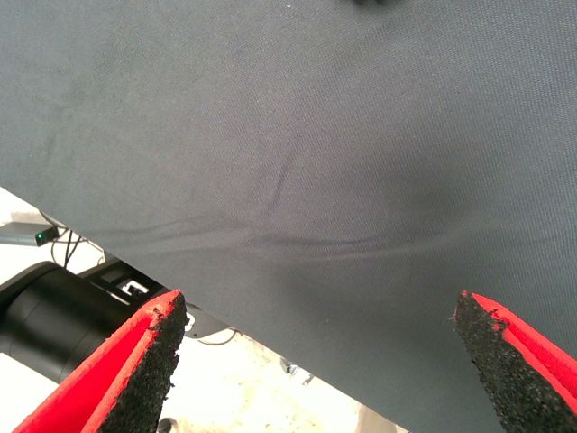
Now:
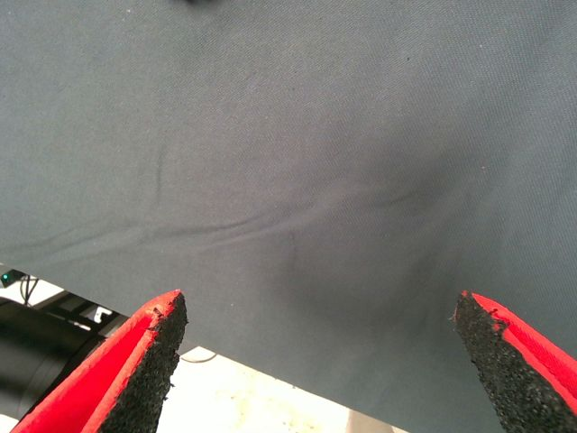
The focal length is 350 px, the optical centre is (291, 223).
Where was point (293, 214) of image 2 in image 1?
[417, 239]
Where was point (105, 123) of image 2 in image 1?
[236, 119]
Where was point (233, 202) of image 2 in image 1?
[356, 219]
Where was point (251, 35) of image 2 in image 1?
[417, 47]
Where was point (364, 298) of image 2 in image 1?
hidden
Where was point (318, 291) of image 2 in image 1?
[424, 321]
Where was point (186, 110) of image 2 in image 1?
[327, 117]
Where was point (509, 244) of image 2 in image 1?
out of view
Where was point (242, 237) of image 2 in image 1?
[355, 255]
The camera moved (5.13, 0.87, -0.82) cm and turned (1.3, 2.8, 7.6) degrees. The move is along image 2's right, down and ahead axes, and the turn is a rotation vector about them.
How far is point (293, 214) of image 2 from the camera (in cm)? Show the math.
In image 1: (417, 239)
Lens distortion: small
Without the rotation = (417, 239) rotated by (-1.3, -2.8, -7.6) degrees = (400, 231)
Disparity in x = 400 - 293 = 107 px
Pixels from centre = 400 - 291 = 109 px
Depth = (focal length * move right - pixels from centre * move ahead) / disparity = (350 * 5.13 - 109 * (-0.82)) / 107 = (1795.5 - (-89.38)) / 107 = 1884.88 / 107 = 17.6 cm
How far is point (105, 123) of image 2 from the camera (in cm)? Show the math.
In image 1: (236, 119)
Lens distortion: small
Without the rotation = (236, 119) rotated by (-1.3, -2.8, -7.6) degrees = (206, 136)
Disparity in x = 206 - 105 = 101 px
Pixels from centre = 206 - 291 = -85 px
Depth = (focal length * move right - pixels from centre * move ahead) / disparity = (350 * 5.13 - (-85) * (-0.82)) / 101 = (1795.5 - 69.7) / 101 = 1725.8 / 101 = 17.1 cm
